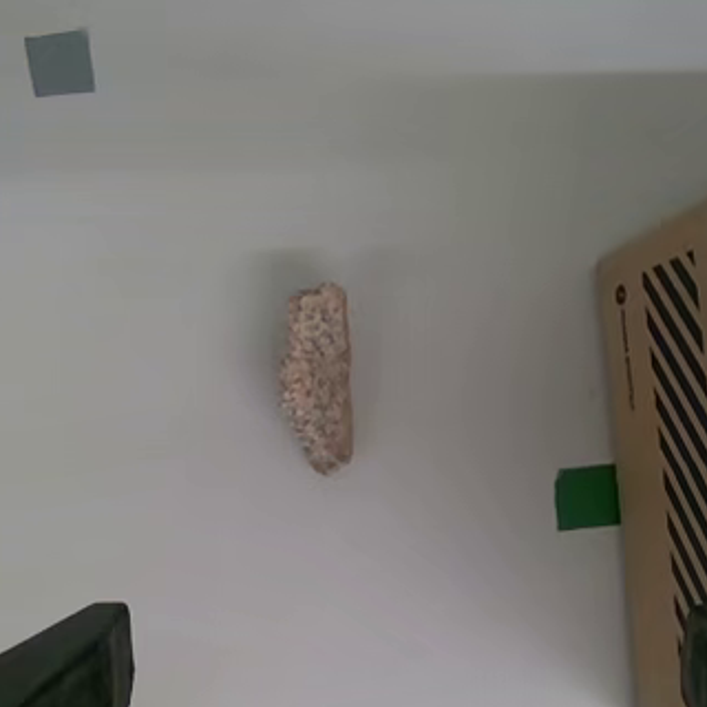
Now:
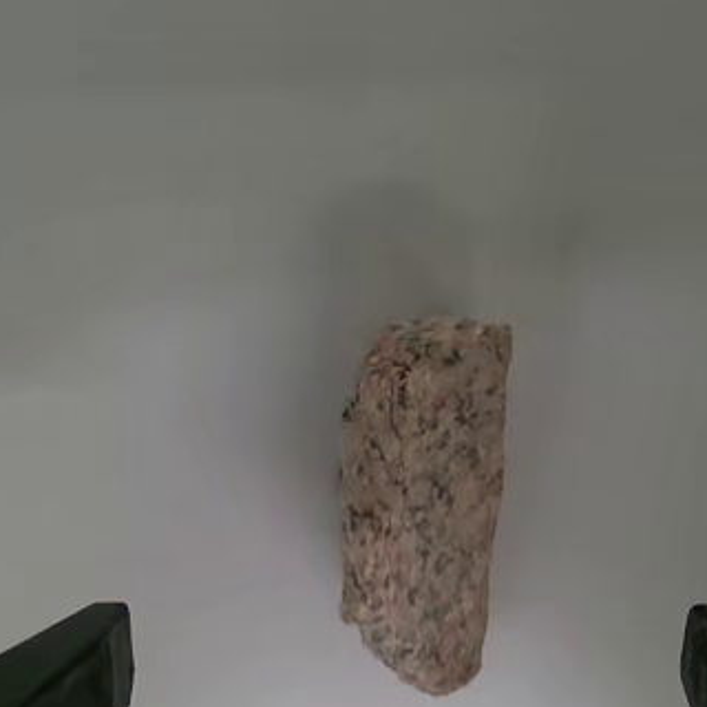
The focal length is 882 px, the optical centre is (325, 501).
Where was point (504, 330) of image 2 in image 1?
[342, 287]
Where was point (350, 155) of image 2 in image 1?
[278, 230]
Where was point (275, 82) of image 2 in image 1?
[245, 201]
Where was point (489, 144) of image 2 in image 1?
[340, 225]
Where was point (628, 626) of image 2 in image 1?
[429, 452]
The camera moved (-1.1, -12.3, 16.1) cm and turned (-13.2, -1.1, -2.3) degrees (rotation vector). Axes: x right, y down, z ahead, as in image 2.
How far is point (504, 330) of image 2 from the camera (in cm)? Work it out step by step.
In image 1: (342, 287)
Lens distortion: small
With the camera's turn undone = (342, 287) rotated by (13.2, 1.1, 2.3) degrees = (375, 56)
Parallax in y = 56 − 330 = -274 px
Pixels from centre = 56 − 501 = -445 px
Depth = (focal length × move down − pixels from centre × move ahead) ÷ parallax = (882 × (-12.3) − (-445) × 16.1) ÷ (-274) = (-10848.6 − (-7164.5)) ÷ (-274) = -3684.1 ÷ (-274) = 13.4 cm
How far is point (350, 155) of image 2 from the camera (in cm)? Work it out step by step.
In image 1: (278, 230)
Lens distortion: small
With the camera's turn undone = (278, 230) rotated by (13.2, 1.1, 2.3) degrees = (307, -15)
Parallax in y = -15 − 155 = -170 px
Pixels from centre = -15 − 501 = -516 px
Depth = (focal length × move down − pixels from centre × move ahead) ÷ parallax = (882 × (-12.3) − (-516) × 16.1) ÷ (-170) = (-10848.6 − (-8307.6)) ÷ (-170) = -2541 ÷ (-170) = 14.9 cm
